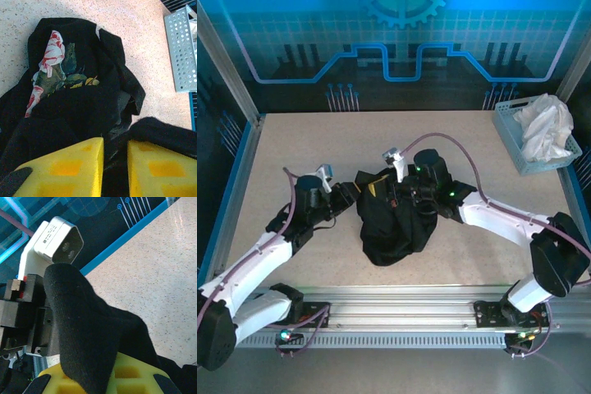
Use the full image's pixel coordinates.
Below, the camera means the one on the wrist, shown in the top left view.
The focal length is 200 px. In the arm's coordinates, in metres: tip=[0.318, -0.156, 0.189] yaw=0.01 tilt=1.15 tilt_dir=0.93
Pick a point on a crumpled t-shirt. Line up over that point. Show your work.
Crumpled t-shirt: pixel (77, 106)
Where the gripper would land: (115, 147)
Error right in the image ~ 0.065 m, after correcting for the viewing angle (in raw pixels, the point is left of the landing spot)
Error up in the image ~ 0.041 m
Image right, in the arm's axes = (cos(yaw), sin(yaw)) = (cos(0.01), sin(0.01)) = (1.000, 0.010)
Image up, in the arm's axes = (-sin(yaw), cos(yaw)) = (-0.010, 1.000)
Move = error right * image right + error up * image up = 0.065 * (1.000, 0.010) + 0.041 * (-0.010, 1.000) = (0.065, 0.042) m
Target = tip + move = (0.318, -0.156) + (0.065, 0.042) = (0.383, -0.114) m
Distance to move = sqrt(0.065**2 + 0.042**2) = 0.077 m
Already lined up (within 0.02 m)? 0.077 >= 0.02, so no
